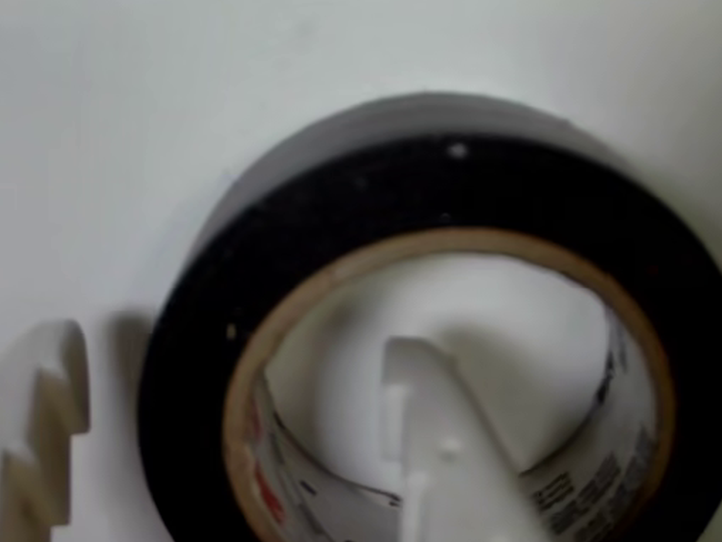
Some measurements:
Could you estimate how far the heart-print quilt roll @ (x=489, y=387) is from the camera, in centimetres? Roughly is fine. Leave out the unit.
not visible
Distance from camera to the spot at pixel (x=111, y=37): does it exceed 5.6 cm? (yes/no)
yes
